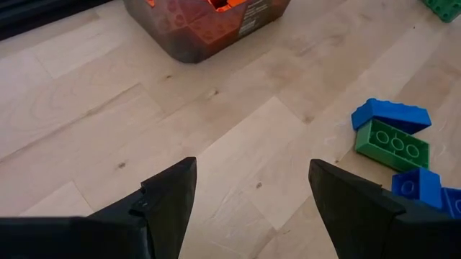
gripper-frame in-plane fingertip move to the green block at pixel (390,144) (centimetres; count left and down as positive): [-14.7, 3.4]
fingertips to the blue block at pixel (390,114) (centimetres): 19.7
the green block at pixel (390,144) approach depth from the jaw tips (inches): 4.6
